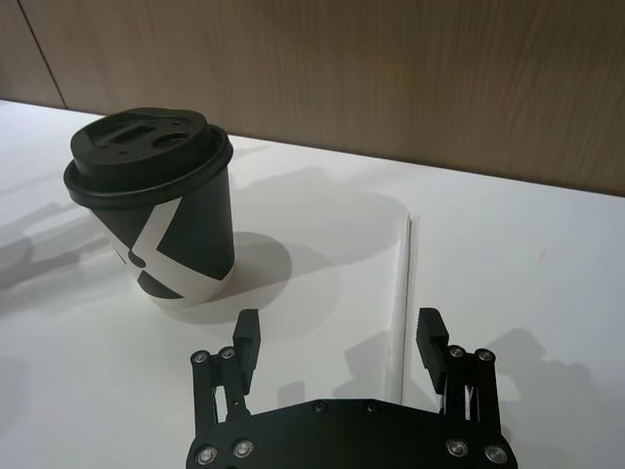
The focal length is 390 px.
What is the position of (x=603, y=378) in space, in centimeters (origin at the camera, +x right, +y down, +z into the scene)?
(14.8, 7.4, 19.5)

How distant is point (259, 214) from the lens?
0.334 meters

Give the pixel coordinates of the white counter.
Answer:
[526,244]

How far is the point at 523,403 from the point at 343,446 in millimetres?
132

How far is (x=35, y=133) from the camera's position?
21.13 inches

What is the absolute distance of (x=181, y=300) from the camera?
24.3 centimetres

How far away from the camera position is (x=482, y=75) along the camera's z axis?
31.5 centimetres

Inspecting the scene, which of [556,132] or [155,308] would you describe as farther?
[556,132]

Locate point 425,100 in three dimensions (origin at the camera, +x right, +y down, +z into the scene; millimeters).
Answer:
(101, -123, 348)

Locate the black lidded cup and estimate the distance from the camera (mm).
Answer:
(161,210), 193 mm

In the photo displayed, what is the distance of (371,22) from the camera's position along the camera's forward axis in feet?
1.085

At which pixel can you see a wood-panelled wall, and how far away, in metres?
(391,67), 0.345 metres

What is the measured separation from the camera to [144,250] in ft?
0.687

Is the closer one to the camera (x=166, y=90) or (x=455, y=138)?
(x=455, y=138)

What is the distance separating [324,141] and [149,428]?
1.051 feet

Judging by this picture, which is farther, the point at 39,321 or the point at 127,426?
the point at 39,321

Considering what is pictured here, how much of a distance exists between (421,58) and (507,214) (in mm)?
151

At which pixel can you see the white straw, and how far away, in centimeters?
(404, 271), 26.6 centimeters

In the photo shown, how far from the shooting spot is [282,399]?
19.8cm

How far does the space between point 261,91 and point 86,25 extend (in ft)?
0.876

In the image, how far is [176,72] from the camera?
46.2 cm
